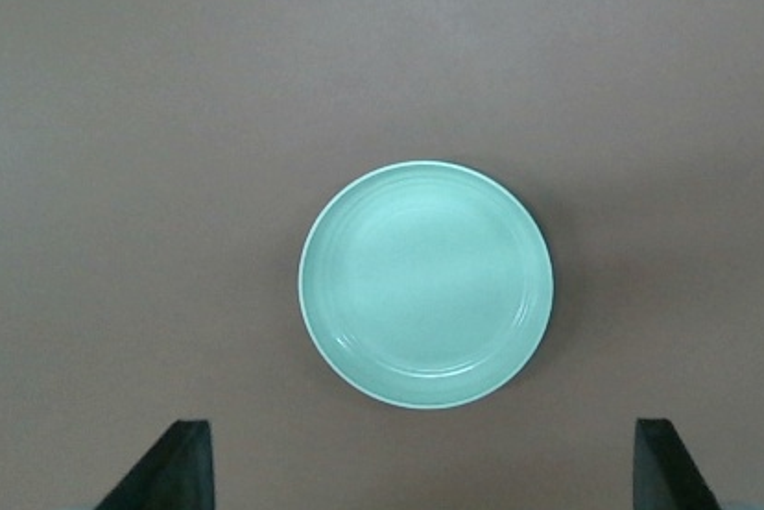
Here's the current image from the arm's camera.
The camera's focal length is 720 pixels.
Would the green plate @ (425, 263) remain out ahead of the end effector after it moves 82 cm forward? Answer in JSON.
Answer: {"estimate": false}
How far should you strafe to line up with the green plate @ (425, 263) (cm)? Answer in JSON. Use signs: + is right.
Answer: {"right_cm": -2.7}
